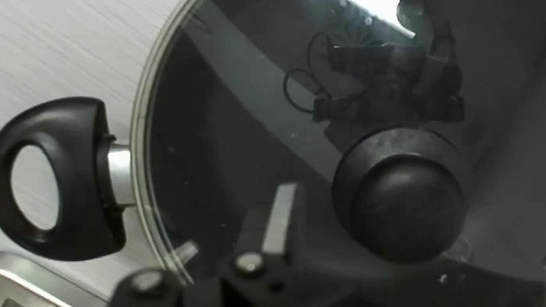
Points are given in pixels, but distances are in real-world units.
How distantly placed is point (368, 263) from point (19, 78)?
0.26 metres

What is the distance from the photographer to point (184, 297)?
0.11 metres

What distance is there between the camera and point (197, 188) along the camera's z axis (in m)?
0.30

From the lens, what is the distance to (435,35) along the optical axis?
0.25 meters

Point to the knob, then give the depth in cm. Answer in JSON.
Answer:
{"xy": [408, 206], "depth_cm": 22.4}

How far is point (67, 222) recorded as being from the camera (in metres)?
0.30

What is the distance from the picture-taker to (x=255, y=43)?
0.26 meters

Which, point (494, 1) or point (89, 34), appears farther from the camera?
point (89, 34)

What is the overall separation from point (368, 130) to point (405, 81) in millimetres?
28

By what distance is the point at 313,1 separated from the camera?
0.819 feet

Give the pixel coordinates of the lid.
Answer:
[521,93]

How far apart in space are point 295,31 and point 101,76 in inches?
6.86

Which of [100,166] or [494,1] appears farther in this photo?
[100,166]

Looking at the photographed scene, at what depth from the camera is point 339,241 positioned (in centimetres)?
27.2

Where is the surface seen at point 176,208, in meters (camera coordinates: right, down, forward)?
(-0.048, 0.028, 0.300)

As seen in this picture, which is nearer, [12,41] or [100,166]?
[100,166]

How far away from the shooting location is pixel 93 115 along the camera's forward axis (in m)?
0.29

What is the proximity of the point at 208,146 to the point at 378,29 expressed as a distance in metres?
0.10

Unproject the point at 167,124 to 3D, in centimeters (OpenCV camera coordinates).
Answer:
(-5.0, -1.4, 28.8)
